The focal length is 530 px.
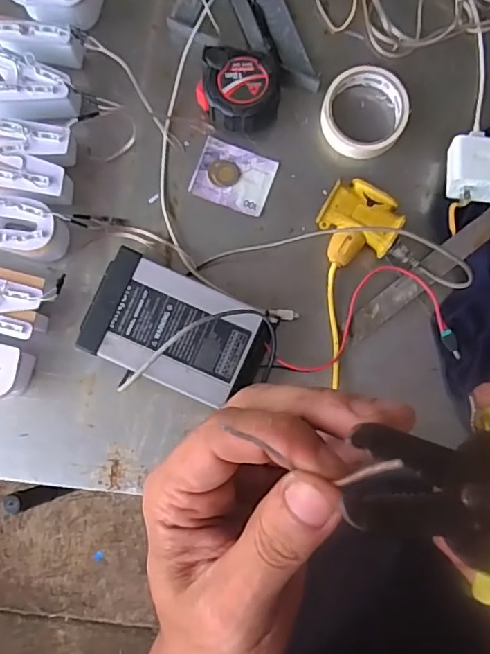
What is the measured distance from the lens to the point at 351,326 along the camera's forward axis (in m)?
0.58

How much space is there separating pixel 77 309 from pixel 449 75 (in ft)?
1.58

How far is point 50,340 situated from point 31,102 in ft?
0.80

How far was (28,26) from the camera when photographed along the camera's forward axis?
0.56m

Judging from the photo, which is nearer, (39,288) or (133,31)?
(39,288)

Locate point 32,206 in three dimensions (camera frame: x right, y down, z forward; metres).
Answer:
(-0.213, -0.120, 0.542)

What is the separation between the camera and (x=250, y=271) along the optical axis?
1.941ft

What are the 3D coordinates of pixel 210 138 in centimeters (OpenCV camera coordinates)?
(-3.7, -20.5, 59.4)

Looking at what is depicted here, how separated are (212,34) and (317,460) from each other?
1.865 ft

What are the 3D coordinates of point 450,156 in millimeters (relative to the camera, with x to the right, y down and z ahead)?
(216, -178, 571)

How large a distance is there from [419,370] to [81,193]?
42.0cm

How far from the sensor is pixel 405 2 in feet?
2.02

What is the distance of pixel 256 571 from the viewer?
6.47 inches

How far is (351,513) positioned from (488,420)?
0.08 metres

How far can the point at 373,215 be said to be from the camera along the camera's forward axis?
54.7cm

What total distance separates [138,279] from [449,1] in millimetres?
462

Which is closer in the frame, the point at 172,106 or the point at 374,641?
the point at 374,641

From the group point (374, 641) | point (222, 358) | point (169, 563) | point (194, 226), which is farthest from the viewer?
point (194, 226)

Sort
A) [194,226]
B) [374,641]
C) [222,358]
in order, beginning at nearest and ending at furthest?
[374,641], [222,358], [194,226]

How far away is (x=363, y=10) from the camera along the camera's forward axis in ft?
2.00

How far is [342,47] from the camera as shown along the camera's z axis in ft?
2.03

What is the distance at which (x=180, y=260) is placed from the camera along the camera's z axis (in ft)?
1.90
